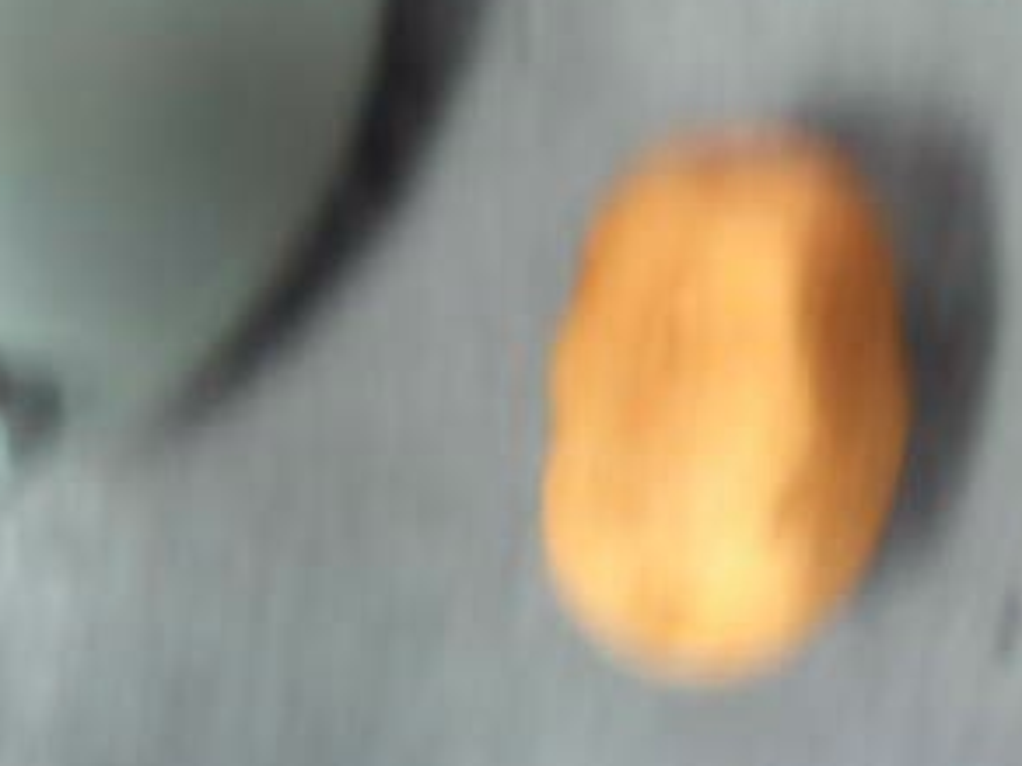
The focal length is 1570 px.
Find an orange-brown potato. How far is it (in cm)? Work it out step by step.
Pixel: (729, 351)
Edges: (555, 393), (908, 417)
Size in pixels = sqrt((908 - 555)^2 + (417 - 393)^2) = 354 px
True size: about 6.2 cm
Depth = focal length * true size / size in pixels = 1570 * 6.2 / 354 = 27.5 cm
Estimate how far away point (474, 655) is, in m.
0.334
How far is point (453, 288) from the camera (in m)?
0.357
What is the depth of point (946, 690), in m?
0.280
